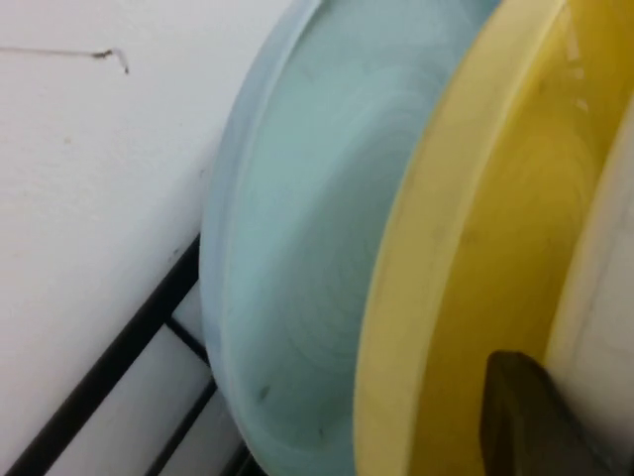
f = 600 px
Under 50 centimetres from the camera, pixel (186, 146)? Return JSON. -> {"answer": true}
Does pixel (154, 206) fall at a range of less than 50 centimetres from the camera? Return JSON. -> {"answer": true}
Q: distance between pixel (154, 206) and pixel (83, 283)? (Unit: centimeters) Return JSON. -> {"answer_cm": 4}
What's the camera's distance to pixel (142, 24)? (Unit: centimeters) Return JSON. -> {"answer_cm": 19}
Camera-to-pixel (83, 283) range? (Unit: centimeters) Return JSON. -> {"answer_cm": 20}
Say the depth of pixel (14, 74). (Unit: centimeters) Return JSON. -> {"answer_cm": 16}
